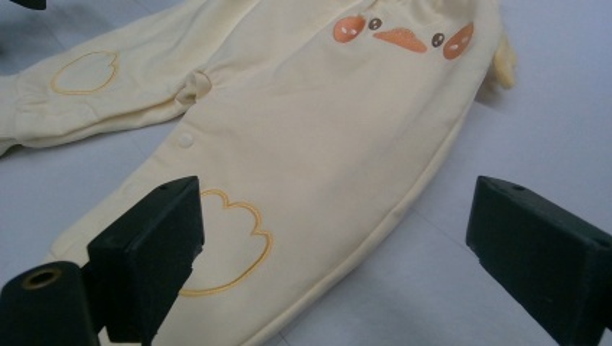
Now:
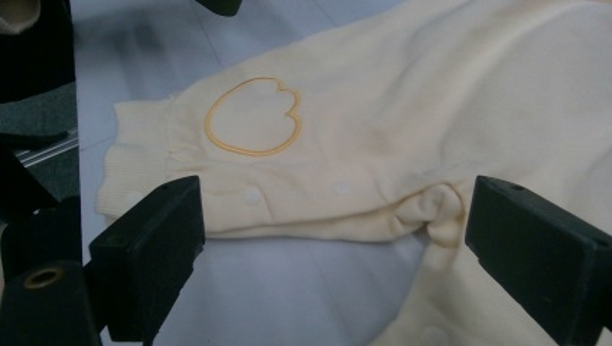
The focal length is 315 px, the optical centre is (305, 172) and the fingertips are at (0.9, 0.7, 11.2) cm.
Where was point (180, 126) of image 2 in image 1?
[27, 84]
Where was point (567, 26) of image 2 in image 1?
out of view
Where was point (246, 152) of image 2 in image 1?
[82, 92]
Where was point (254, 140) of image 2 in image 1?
[87, 84]
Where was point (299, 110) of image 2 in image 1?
[117, 61]
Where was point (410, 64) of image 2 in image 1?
[191, 24]
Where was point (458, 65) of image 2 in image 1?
[221, 19]
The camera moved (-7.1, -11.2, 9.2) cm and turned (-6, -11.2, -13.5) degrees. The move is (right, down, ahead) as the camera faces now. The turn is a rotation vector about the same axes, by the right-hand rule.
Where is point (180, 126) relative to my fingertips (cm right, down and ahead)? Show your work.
Match in image 1: (27, 84)
Lens distortion: small
Corrected for the turn = (27, 84) rotated by (6, 11.2, 13.5) degrees = (140, 11)
Shift in y = 11 - 126 = -115 px
Pixels from centre = 11 - 172 = -161 px
Depth = (focal length × move down - pixels from centre × move ahead) / shift = (315 × (-11.2) - (-161) × 9.2) / (-115) = (-3528 - (-1481.2)) / (-115) = -2046.8 / (-115) = 17.8 cm
Right of the camera = (x - centre x) × depth / focal length = (180 - 305) × 17.8 / 315 = -7.1 cm
Down from the camera = (y - centre y) × depth / focal length = (126 - 172) × 17.8 / 315 = -2.6 cm
From the fingertips = (right, down, depth) - fingertips = (-7.1, -2.6, 17.8) - (0.9, 0.7, 11.2) = (-8.0, -3.3, 6.6) cm
Is that point where the fingertips would close? no
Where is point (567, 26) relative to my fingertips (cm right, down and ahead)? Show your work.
Match in image 1: out of view, so can't triangulate
Estimated depth ≈ 17.7 cm
Right of the camera ≈ 14.9 cm
Down from the camera ≈ -8.3 cm
From the fingertips = (right, down, depth) - fingertips = (14.9, -8.3, 17.7) - (0.9, 0.7, 11.2) = (14.0, -9.0, 6.5) cm
Is that point where the fingertips would close? no
